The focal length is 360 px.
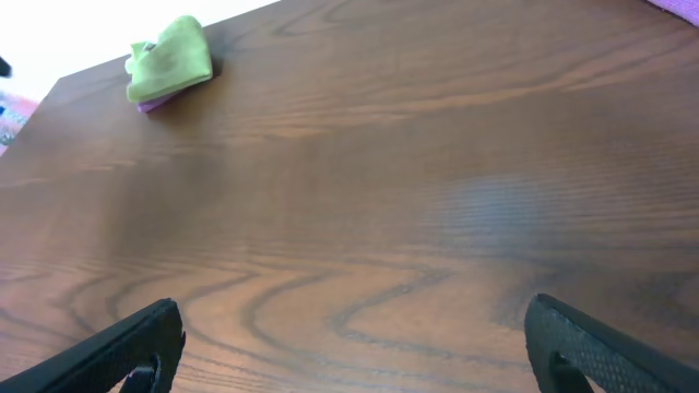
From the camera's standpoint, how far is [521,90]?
36.0 centimetres

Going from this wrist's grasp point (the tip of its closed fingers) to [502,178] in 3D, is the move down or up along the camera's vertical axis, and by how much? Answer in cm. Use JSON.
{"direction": "up", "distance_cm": 5.0}

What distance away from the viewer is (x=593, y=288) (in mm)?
252

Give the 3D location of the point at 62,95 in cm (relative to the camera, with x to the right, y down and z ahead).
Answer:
(-68.9, -24.2, 85.2)

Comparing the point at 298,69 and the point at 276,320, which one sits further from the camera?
the point at 298,69

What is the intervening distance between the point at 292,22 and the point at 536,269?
1.766ft

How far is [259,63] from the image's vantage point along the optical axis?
57.4 centimetres

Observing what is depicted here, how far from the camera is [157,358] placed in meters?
0.09

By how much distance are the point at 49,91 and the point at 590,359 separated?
1.21 meters

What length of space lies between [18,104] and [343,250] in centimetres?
118.6

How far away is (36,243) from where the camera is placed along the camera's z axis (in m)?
0.56

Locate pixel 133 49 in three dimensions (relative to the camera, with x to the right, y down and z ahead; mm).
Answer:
(-376, -258, 622)

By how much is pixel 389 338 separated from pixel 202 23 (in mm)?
740

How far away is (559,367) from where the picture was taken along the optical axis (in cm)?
7.9

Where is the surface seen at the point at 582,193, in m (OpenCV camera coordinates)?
(0.193, -0.001, 0.287)

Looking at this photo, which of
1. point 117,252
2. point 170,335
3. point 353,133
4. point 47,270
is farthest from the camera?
point 47,270

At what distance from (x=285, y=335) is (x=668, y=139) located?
0.36 metres

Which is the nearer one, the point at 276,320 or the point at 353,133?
the point at 276,320

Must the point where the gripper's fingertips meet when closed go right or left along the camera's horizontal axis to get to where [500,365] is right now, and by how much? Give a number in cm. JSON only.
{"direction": "right", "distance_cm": 11.0}

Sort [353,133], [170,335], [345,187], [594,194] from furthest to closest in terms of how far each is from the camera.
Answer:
[353,133]
[345,187]
[594,194]
[170,335]

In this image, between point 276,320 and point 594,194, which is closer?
point 594,194

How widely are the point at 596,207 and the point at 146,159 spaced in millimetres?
590

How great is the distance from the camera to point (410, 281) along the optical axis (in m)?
0.30

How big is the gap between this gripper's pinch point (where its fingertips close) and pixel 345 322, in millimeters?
226

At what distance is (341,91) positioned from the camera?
1.518 ft

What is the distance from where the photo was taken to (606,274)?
0.25m

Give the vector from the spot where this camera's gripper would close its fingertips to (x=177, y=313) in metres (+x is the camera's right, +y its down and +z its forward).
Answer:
(-0.045, -0.003, 0.000)
